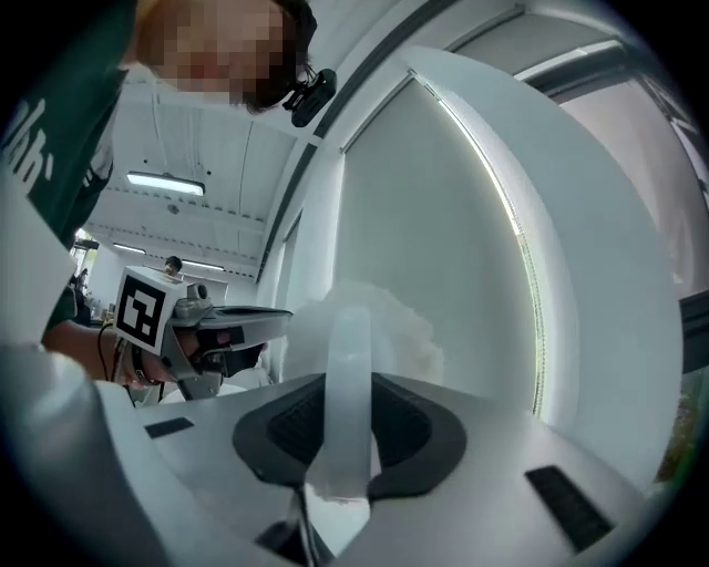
**Question:** What's the z-distance of pixel column 393, row 269 from the camera?
**Answer:** I'd say 49.6 cm.

**Question:** Depth of pixel column 459, row 341 from the viewer?
**Answer:** Its depth is about 29.6 cm.

**Question:** Pixel column 503, row 298 or pixel column 449, row 368, farther from camera?
**Answer:** That's pixel column 449, row 368.

**Question:** Could you tell me how far apart pixel column 449, row 368 and pixel column 296, row 177 really are?
**Answer:** About 208.1 cm, straight-line.

